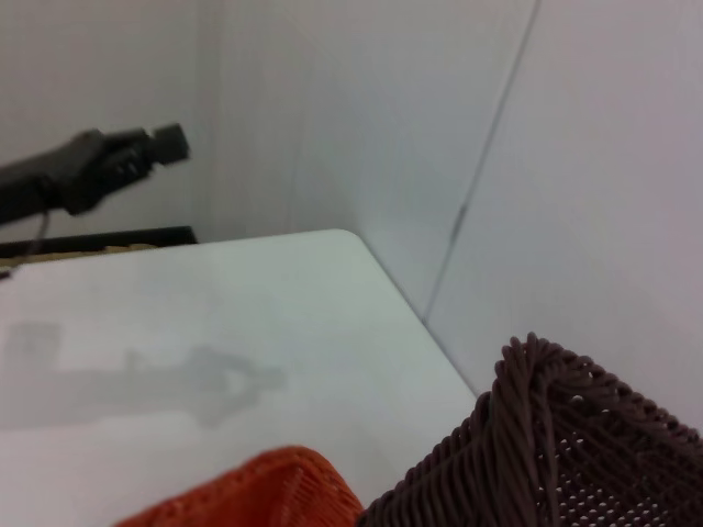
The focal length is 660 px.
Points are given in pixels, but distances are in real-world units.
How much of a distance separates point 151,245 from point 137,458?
1272mm

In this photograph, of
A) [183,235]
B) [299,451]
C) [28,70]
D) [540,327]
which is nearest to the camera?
[299,451]

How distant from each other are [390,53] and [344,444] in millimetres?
419

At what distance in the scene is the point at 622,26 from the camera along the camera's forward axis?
1.548ft

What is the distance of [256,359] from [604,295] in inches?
13.07

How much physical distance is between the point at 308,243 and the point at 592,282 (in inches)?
15.26

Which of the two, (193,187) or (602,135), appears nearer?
(602,135)

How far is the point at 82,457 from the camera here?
21.36 inches

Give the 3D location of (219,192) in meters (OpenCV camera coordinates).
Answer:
(-0.297, -0.154, 1.413)

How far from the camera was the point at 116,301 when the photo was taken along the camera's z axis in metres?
0.681

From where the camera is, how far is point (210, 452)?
570 millimetres

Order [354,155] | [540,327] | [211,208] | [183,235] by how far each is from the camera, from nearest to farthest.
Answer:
[540,327] → [354,155] → [211,208] → [183,235]

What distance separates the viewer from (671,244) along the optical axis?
0.463 m

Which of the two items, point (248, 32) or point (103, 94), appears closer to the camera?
point (248, 32)

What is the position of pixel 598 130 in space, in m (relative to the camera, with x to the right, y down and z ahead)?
(0.179, -0.101, 0.503)

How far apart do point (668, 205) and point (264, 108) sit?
0.762 m

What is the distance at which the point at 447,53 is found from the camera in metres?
0.646

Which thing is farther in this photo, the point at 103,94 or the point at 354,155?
the point at 103,94

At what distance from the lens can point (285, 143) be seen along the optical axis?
1038 mm

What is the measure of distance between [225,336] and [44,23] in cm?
89.4

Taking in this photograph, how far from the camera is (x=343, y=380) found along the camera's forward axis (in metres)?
0.663

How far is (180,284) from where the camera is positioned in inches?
28.32

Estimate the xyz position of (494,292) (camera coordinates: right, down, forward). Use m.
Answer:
(0.130, 0.026, 0.638)
